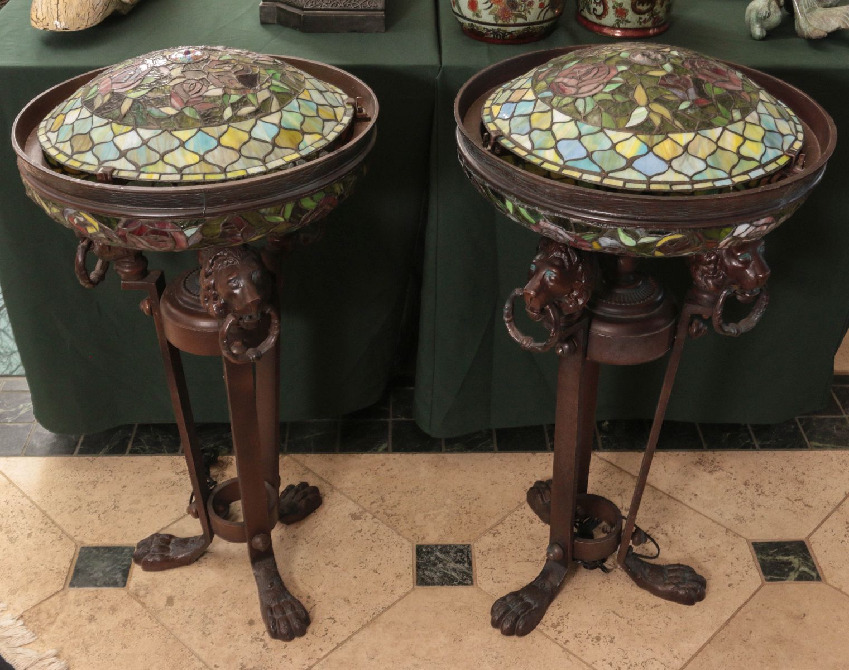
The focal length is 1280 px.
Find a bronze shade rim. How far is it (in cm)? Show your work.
Pixel: (627, 200)
Edge pixels: (457, 146), (821, 177)
Apparent span = sqrt((821 - 457)**2 + (177 - 146)**2) = 365 px
Real span ~ 52.0 cm
Distance from the camera = focal length * real span / apparent span = 1280 * 52.0 / 365 = 182.4 cm
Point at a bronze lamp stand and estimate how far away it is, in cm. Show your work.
Pixel: (216, 238)
Edge pixels: (182, 51), (275, 637)
Apparent span = sqrt((275 - 182)**2 + (637 - 51)**2) = 593 px
Real span ~ 91.3 cm
Distance from the camera = focal length * real span / apparent span = 1280 * 91.3 / 593 = 197.1 cm
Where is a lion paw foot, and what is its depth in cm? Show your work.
Pixel: (666, 580)
Edge pixels: (623, 565), (704, 593)
Apparent span = sqrt((704 - 623)**2 + (593 - 565)**2) = 86 px
Real span ~ 16.4 cm
Distance from the camera = focal length * real span / apparent span = 1280 * 16.4 / 86 = 244.1 cm
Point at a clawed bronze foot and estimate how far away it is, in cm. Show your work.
Pixel: (278, 602)
Edge pixels: (258, 558), (294, 639)
Apparent span = sqrt((294 - 258)**2 + (639 - 558)**2) = 89 px
Real span ~ 16.5 cm
Distance from the camera = focal length * real span / apparent span = 1280 * 16.5 / 89 = 237.3 cm
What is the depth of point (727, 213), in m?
1.795
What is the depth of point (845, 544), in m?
2.582
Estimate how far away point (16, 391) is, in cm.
297.0
